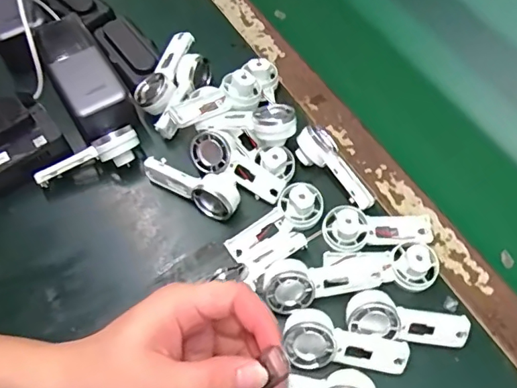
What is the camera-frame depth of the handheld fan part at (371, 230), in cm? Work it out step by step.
Opposite edges: (321, 229), (432, 229)
Physical size across the view ≈ 9.5 cm
Size in the image = 432 − 321 = 111 px
Focal length ≈ 480 px
Distance from the camera = focal length × physical size ÷ size in the image = 480 × 9.5 ÷ 111 = 41.1 cm
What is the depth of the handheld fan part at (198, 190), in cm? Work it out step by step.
Opposite edges: (148, 157), (236, 211)
Physical size across the view ≈ 9.2 cm
Size in the image = √((236 − 148)² + (211 − 157)²) = 103 px
Distance from the camera = focal length × physical size ÷ size in the image = 480 × 9.2 ÷ 103 = 42.9 cm
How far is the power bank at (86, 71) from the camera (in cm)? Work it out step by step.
Opposite edges: (49, 22), (112, 131)
Physical size across the view ≈ 12.5 cm
Size in the image = √((112 − 49)² + (131 − 22)²) = 126 px
Distance from the camera = focal length × physical size ÷ size in the image = 480 × 12.5 ÷ 126 = 47.6 cm
